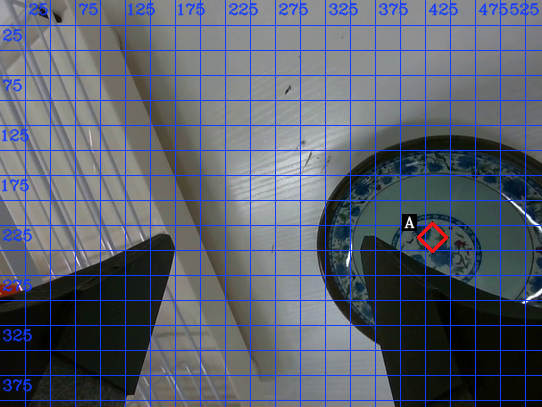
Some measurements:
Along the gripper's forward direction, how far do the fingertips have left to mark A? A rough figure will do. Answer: Roughly 4 cm.
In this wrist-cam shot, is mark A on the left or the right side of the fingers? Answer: Right.
